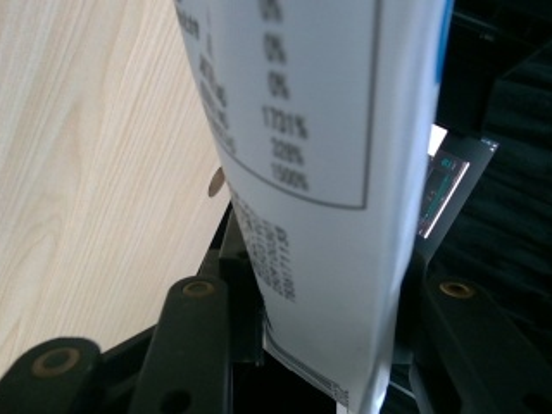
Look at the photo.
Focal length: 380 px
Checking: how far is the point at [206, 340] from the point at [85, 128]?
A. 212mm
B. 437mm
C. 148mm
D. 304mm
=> A
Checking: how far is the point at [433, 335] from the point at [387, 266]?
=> 19mm
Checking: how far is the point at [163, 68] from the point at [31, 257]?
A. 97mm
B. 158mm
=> B
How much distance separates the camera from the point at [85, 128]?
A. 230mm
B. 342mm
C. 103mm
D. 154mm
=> A
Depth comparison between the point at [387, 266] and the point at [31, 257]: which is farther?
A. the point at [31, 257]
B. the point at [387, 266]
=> A
